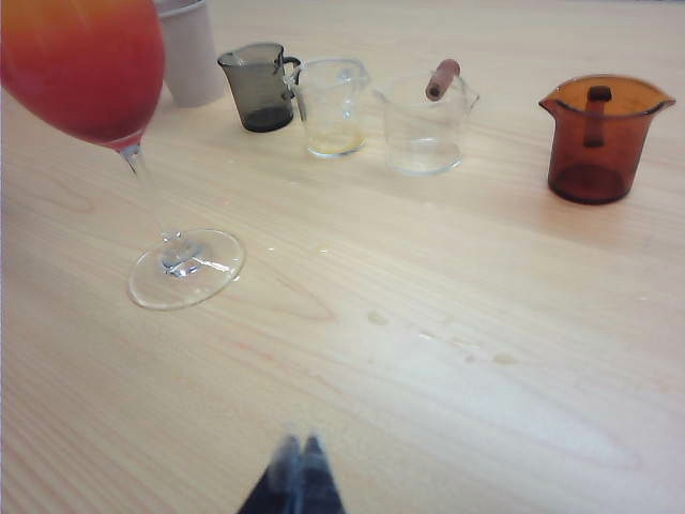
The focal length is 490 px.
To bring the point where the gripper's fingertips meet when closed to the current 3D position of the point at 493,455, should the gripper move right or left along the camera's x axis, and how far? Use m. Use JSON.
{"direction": "right", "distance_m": 0.068}

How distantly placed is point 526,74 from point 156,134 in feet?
1.19

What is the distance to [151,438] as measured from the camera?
8.92 inches

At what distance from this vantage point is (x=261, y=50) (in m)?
0.45

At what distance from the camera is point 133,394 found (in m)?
0.25

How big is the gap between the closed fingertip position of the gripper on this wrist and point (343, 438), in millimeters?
125

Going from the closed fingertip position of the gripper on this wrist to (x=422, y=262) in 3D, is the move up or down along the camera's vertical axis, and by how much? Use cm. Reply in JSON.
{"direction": "up", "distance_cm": 3.3}

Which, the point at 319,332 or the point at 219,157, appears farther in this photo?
the point at 219,157

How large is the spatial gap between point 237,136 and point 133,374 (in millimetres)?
261

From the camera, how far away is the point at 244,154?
0.42 meters

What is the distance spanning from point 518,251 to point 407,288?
71 millimetres

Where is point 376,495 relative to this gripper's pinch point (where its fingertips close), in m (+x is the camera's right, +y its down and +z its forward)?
(0.020, 0.057, 0.097)

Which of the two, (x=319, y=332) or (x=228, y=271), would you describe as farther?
(x=228, y=271)

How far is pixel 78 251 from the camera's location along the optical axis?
13.72 inches

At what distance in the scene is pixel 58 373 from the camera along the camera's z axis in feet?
0.87

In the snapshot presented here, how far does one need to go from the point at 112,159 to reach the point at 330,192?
8.96 inches

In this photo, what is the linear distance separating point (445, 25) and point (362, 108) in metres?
0.23

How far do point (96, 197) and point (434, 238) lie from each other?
28.1cm

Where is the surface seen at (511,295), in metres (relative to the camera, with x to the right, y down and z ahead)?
(0.087, 0.021, 0.262)

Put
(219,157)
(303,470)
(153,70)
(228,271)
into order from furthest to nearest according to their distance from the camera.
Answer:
(219,157), (228,271), (153,70), (303,470)

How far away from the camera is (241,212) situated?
357 mm

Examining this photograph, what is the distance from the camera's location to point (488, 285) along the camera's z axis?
269mm

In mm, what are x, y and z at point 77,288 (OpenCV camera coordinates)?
(-176, 21, 317)

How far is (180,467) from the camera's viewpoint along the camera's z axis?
213 millimetres

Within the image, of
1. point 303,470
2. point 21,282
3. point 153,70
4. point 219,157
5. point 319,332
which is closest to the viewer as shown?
point 303,470

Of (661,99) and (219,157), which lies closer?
(661,99)

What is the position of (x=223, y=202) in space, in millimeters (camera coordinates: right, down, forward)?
(-96, -40, 371)
